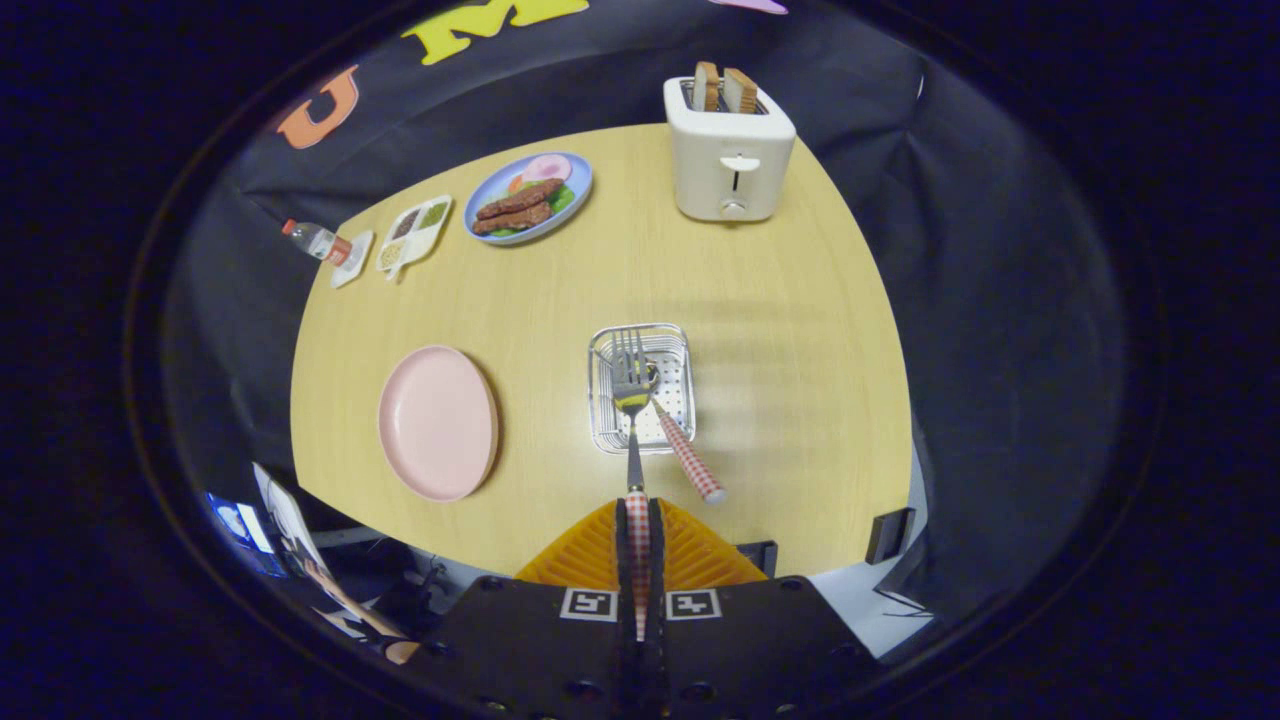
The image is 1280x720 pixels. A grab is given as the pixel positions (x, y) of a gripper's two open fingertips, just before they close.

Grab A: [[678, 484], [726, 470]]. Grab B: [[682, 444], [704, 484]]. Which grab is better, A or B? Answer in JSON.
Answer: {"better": "A", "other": "too_narrow"}

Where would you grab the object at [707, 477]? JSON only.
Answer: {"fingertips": [[671, 477], [716, 451]]}

